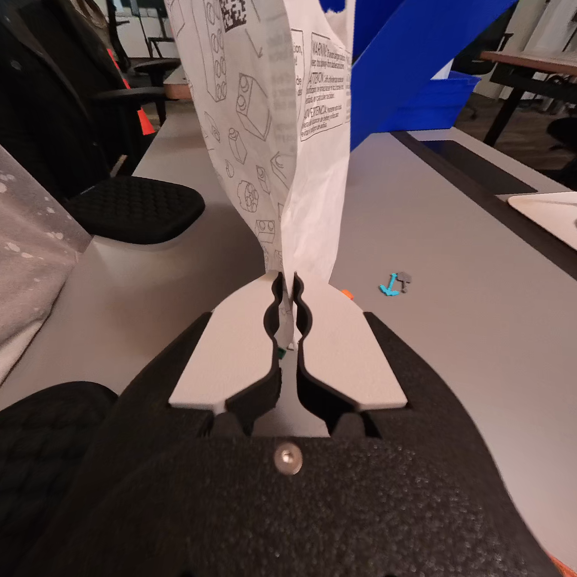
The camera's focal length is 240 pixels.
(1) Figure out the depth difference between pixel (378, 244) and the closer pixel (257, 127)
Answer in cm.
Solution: 21.3 centimeters
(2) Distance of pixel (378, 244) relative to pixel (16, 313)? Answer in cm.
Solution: 36.8 centimeters
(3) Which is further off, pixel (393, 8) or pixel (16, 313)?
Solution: Pixel (393, 8)
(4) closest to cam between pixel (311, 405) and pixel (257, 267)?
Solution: Pixel (311, 405)
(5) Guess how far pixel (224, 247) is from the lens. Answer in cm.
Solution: 30.1 centimeters
